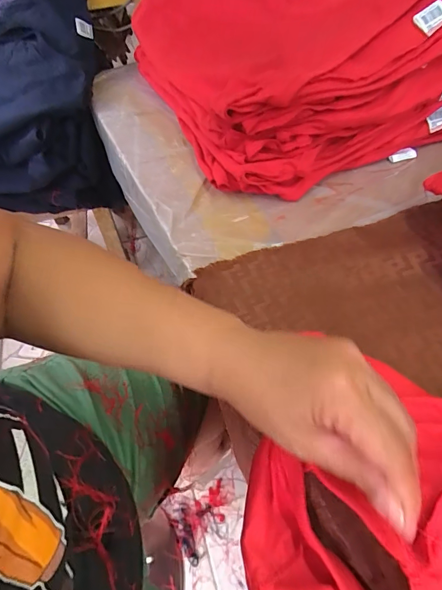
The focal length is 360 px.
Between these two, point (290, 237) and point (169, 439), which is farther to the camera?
point (169, 439)

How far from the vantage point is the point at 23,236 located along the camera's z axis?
251 mm

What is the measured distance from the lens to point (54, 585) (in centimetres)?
21.0

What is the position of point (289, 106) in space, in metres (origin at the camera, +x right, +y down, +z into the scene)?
(0.074, -0.204, 0.375)

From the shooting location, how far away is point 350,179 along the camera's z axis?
440mm

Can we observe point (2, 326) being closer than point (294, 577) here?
No

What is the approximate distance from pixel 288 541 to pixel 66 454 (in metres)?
0.177

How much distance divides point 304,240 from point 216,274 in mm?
102

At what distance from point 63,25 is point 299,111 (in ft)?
1.833

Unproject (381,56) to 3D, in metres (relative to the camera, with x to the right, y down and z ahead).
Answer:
(0.180, -0.267, 0.382)

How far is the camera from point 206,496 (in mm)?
856

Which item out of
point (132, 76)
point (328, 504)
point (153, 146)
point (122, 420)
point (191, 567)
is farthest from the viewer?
point (191, 567)

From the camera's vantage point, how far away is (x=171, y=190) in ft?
1.426

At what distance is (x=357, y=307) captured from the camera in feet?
1.086

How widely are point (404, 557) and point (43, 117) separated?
712 millimetres

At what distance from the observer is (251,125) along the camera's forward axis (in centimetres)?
38.3

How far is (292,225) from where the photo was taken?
0.396 metres

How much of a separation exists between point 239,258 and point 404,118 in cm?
28.2

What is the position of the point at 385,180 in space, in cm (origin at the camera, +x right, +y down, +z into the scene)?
(20.3, -14.2, 43.4)

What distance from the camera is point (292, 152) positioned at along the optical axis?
0.410 meters

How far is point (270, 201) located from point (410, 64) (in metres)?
0.219

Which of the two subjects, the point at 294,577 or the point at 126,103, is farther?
the point at 126,103

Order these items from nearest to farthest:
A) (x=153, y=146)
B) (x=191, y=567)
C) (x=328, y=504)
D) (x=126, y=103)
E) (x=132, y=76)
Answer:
(x=328, y=504) < (x=153, y=146) < (x=126, y=103) < (x=132, y=76) < (x=191, y=567)
